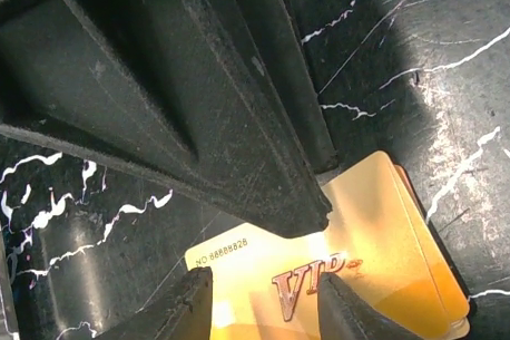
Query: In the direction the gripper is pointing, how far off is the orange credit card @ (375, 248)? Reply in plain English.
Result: Ignoring sideways offset, the orange credit card @ (375, 248) is ahead of the fingertips along the gripper's pointing direction by 0.6 cm.
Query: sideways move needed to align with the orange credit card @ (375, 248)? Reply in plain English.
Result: Measured sideways from the fingers, the position of the orange credit card @ (375, 248) is 3.4 cm to the right.
